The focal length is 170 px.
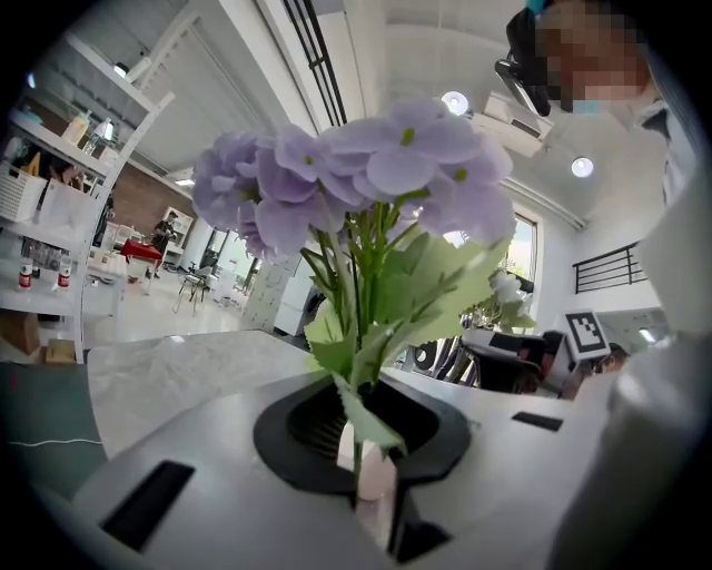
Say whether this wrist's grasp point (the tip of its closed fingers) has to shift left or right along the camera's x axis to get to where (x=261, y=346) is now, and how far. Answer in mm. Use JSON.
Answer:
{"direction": "left", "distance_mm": 361}

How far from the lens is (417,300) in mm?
90

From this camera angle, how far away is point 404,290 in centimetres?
9.2

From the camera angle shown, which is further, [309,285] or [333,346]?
[309,285]

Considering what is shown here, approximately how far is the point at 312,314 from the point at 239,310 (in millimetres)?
1940

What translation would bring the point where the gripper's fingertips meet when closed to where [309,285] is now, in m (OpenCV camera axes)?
(-0.819, -0.035, 2.805)

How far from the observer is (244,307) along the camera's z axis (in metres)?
3.288

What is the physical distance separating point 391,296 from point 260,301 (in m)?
3.679

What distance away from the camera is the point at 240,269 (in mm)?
3687

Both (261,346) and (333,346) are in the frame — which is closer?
(333,346)

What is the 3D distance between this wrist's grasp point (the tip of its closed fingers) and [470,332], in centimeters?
16.5

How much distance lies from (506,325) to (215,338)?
0.760 meters

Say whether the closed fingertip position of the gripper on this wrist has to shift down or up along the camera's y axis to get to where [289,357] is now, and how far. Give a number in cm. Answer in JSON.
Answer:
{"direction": "down", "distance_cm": 21.8}

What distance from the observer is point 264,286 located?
321.1 cm

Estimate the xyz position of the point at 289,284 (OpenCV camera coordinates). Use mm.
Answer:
(-1233, -2, 3028)

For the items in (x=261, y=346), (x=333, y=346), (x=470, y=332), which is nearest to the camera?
(x=333, y=346)

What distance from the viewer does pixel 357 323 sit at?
9.5 centimetres

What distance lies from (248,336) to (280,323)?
2.641 metres

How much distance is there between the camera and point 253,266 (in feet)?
12.473

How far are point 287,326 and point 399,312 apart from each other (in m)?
3.216

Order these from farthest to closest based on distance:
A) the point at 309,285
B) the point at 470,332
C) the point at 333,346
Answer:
the point at 309,285, the point at 470,332, the point at 333,346

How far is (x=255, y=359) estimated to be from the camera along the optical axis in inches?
18.37

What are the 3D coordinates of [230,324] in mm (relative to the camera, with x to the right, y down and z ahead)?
(-2690, 864, 3094)

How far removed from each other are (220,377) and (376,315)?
17.88 inches

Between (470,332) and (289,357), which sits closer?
(470,332)

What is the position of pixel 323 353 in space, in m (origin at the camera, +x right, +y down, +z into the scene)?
(-0.019, 0.041, 0.094)

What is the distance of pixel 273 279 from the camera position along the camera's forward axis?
3173 millimetres
